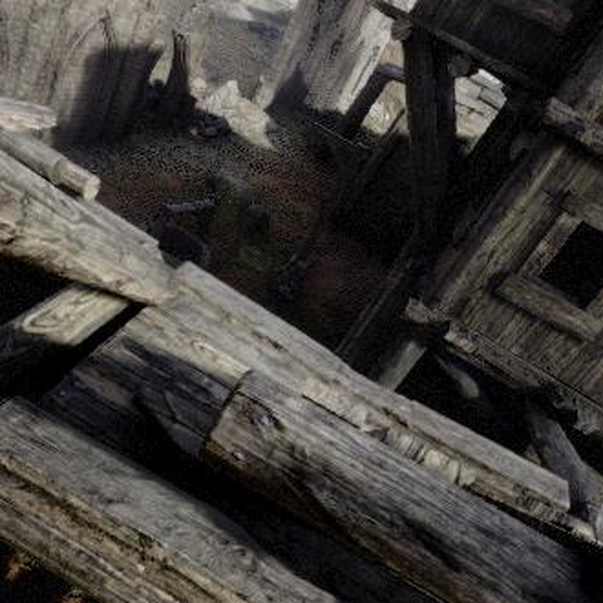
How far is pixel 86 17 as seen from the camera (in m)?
16.1

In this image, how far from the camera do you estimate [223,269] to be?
16875 mm

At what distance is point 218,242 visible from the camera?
58.5 feet

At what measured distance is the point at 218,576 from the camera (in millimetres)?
3244

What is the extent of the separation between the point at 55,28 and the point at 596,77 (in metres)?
13.4

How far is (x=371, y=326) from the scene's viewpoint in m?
10.5

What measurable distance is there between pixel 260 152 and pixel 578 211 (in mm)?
19168

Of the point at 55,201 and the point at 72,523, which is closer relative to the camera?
the point at 55,201

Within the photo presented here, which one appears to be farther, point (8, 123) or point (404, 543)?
point (8, 123)

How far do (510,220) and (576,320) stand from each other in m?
1.53

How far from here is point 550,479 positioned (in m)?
5.53

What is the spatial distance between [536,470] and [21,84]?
50.2ft

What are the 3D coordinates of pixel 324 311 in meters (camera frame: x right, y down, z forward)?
(0.68, 0.37, 17.33)

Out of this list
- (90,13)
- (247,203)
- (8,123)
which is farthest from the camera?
(247,203)

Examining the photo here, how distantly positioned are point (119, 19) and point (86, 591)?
1726 cm

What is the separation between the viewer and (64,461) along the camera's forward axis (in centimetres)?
342

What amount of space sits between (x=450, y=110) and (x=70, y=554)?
34.5 ft

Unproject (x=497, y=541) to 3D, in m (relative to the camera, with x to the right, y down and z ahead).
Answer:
(0.40, 0.49, 1.16)

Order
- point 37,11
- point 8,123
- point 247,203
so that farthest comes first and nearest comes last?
1. point 247,203
2. point 37,11
3. point 8,123

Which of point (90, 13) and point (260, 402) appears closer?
point (260, 402)

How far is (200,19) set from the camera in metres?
20.7

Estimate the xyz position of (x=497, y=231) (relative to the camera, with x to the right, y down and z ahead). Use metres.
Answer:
(2.40, -0.83, 7.19)

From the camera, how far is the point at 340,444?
122cm
